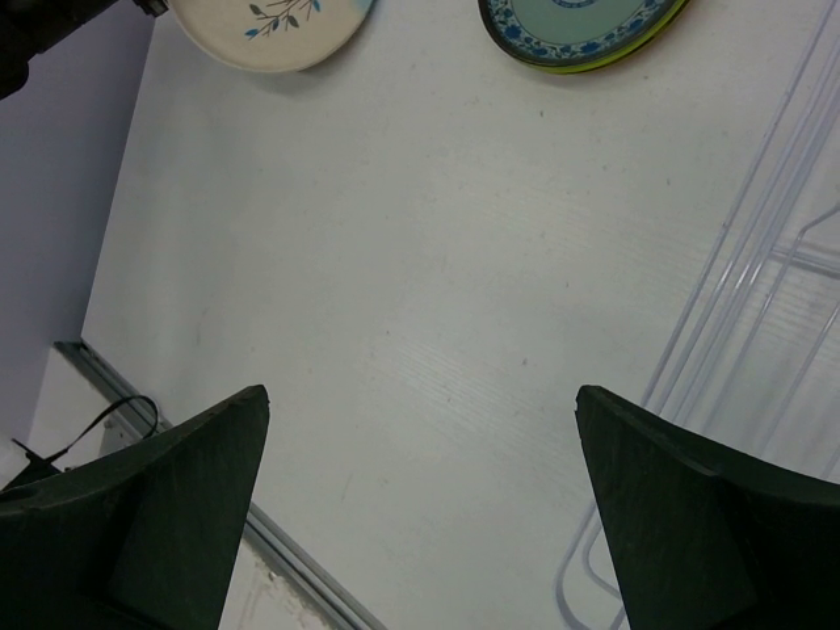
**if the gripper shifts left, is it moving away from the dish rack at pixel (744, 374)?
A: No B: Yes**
B

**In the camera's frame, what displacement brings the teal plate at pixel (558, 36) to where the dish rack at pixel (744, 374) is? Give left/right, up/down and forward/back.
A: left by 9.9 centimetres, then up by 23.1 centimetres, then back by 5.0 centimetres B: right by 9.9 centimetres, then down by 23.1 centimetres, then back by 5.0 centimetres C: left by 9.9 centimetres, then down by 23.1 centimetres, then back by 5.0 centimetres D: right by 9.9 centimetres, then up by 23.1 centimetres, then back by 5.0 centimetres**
B

